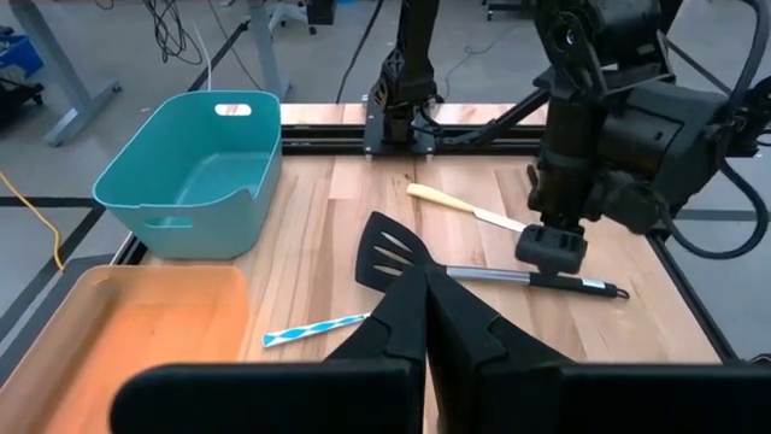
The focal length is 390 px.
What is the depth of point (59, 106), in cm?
251.7
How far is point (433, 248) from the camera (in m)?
0.551
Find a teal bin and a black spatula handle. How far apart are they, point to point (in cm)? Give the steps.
Teal bin: pixel (186, 187), depth ≈ 63.8 cm
Black spatula handle: pixel (590, 287), depth ≈ 48.4 cm
Difference in the image plane ≈ 60.1 cm
Depth difference = 63.8 - 48.4 = 15.4 cm
Total distance = √(difference in the image plane² + depth difference²) = √(60.1² + 15.4²) = 62.0 cm
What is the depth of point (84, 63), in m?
2.962
